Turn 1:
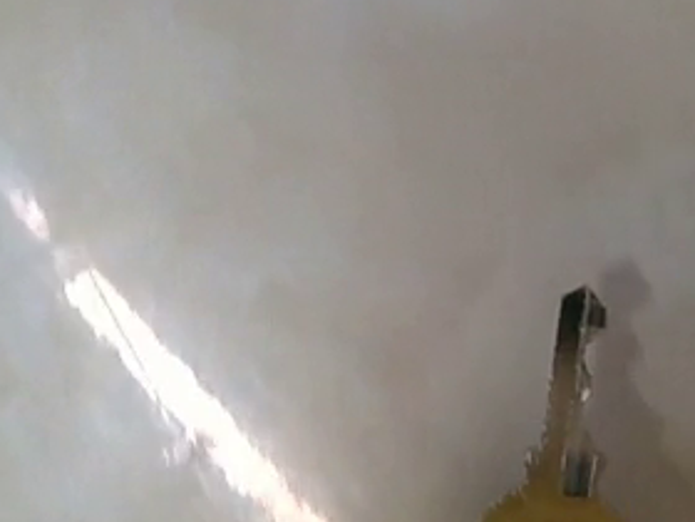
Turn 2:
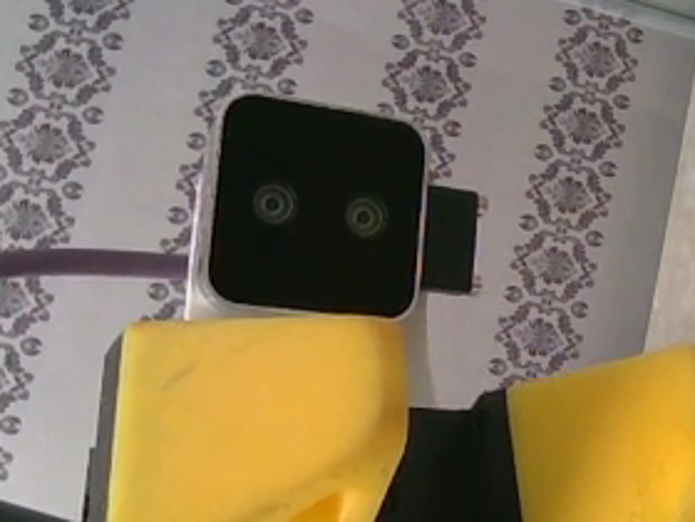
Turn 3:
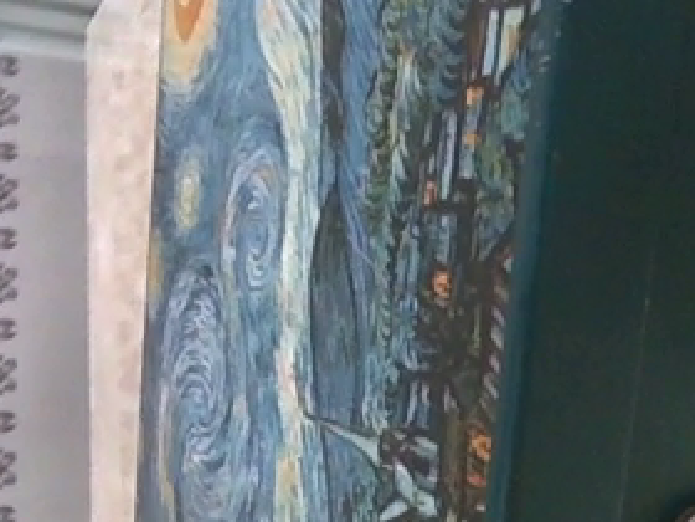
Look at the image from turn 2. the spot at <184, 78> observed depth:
79.7 centimeters
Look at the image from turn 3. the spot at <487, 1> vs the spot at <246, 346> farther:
The spot at <246, 346>
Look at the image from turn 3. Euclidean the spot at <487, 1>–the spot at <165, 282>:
11.0 centimeters
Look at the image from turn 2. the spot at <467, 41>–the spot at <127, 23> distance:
26.7 centimeters
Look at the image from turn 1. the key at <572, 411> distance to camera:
8.8 centimeters
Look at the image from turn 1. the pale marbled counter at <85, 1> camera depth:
9.7 centimeters
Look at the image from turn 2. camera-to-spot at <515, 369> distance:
77.0 centimeters
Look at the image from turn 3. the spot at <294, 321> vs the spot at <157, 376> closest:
The spot at <294, 321>
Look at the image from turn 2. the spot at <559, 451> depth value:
14.6 centimeters
